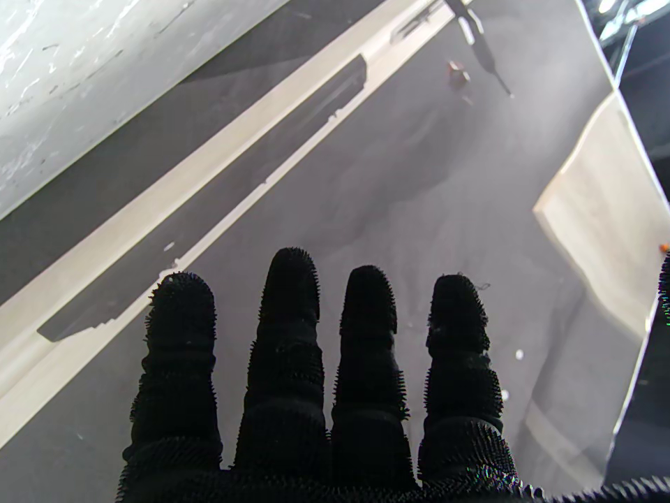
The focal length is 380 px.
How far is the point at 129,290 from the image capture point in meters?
0.457

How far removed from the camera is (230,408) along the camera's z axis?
49.9 cm

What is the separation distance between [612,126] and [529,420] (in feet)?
2.737

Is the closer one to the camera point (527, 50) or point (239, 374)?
point (239, 374)

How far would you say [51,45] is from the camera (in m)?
0.271

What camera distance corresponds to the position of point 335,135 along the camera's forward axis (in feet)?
1.992

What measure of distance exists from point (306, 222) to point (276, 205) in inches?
2.07

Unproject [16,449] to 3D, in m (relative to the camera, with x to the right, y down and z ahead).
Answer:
(-0.319, 0.198, 0.394)

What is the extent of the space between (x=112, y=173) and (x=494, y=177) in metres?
0.669

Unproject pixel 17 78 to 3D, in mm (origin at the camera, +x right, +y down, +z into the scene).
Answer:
(-215, -117, 271)

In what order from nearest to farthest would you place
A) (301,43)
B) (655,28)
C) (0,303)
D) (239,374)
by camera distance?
(0,303) < (239,374) < (301,43) < (655,28)

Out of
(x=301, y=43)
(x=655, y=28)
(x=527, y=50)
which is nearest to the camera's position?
(x=301, y=43)

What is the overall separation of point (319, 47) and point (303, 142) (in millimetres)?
155

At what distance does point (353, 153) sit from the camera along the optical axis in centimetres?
62.1

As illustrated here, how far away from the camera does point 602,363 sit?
90.0cm

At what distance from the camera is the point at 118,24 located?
0.307 metres

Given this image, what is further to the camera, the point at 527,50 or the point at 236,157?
the point at 527,50

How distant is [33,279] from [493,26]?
925 mm

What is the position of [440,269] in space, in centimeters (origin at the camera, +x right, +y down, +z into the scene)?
(19.3, 3.3, 68.7)

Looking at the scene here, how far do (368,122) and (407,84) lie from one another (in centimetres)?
12.3

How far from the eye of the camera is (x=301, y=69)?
582 millimetres

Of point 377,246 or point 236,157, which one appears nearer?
point 236,157

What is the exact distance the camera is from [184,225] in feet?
1.614
